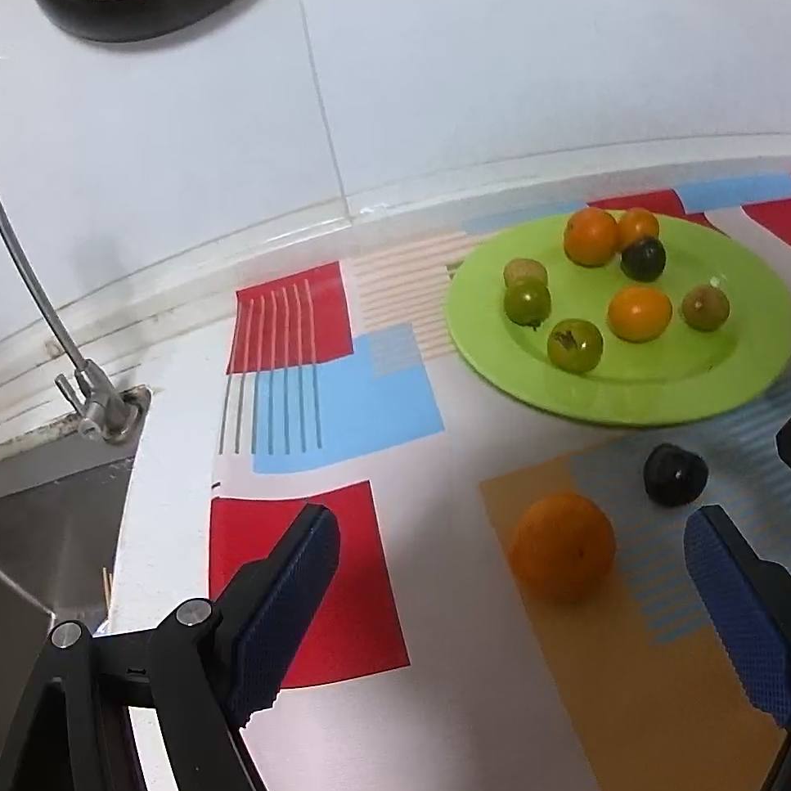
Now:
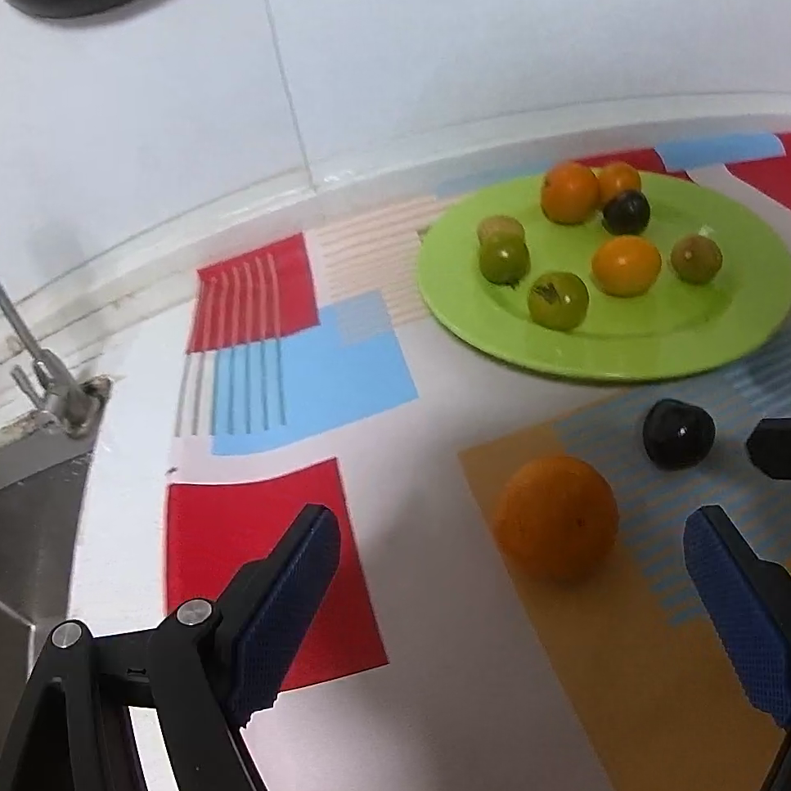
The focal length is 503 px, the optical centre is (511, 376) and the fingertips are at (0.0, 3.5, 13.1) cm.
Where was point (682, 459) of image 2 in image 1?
[677, 499]
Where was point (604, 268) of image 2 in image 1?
[619, 316]
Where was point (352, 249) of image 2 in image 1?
[386, 281]
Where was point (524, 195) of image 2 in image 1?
[550, 235]
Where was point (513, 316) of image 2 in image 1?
[533, 358]
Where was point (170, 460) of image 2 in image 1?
[214, 476]
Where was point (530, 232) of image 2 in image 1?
[553, 275]
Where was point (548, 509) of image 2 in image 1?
[555, 540]
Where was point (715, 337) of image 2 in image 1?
[717, 385]
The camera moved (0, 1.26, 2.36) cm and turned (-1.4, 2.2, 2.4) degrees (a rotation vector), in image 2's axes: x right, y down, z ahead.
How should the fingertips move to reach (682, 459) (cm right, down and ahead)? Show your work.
Match in image 1: (677, 499)
Lens distortion: too large to triangulate
Depth ≈ 17.6 cm
Right of the camera ≈ 6.3 cm
Down from the camera ≈ 3.1 cm
From the fingertips = (right, down, depth) - fingertips = (6.3, 3.1, 17.6) - (0.0, 3.5, 13.1) = (6.3, -0.4, 4.5) cm
Between the fingers? no
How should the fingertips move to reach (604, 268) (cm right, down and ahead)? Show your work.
Match in image 1: (619, 316)
Lens distortion: small
With the camera's turn undone = (619, 316) rotated by (1.4, -2.2, -2.4) degrees = (596, 300)
Parallax in y = 300 - 268 = 32 px
Pixels from centre = 300 - 376 = -76 px
Depth = (focal length · move down - pixels from centre · move ahead) / parallax = (503 · 1.26 - (-76) · 2.36) / 32 = (633.78 - (-179.36)) / 32 = 813.14 / 32 = 25.4 cm
Right of the camera ≈ 4.8 cm
Down from the camera ≈ -5.6 cm
From the fingertips = (right, down, depth) - fingertips = (4.8, -5.6, 25.4) - (0.0, 3.5, 13.1) = (4.8, -9.1, 12.3) cm
Between the fingers? no
